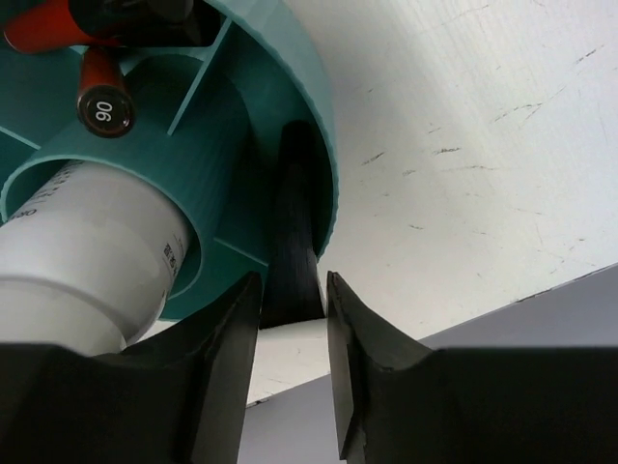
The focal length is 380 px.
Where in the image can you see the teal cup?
(315, 117)

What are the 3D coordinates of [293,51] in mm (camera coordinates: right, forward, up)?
(-5, 116, 57)

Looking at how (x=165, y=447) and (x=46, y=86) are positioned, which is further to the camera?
(x=46, y=86)

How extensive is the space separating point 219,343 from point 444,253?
0.23 metres

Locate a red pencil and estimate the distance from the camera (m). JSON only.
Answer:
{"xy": [105, 97], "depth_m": 0.089}

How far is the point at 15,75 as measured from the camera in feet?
0.51

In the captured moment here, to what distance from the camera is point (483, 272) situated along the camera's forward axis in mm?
295

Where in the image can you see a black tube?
(292, 203)

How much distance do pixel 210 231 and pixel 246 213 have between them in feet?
0.14

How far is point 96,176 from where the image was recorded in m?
0.10

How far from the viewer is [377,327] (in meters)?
0.09

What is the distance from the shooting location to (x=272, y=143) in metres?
0.20

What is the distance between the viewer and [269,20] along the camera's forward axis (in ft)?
0.37

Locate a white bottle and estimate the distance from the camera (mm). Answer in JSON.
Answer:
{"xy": [87, 241], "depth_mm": 89}

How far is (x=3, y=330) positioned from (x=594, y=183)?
0.30m

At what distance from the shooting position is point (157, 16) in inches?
3.79

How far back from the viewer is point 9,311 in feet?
0.25

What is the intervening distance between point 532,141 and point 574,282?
17.2 centimetres

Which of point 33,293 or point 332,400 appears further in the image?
point 332,400

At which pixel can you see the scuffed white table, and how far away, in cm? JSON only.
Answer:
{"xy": [464, 145], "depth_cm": 22.5}

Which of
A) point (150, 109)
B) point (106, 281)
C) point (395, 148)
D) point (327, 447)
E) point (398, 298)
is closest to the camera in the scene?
point (106, 281)

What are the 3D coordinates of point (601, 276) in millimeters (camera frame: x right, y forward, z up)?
(248, 318, -33)
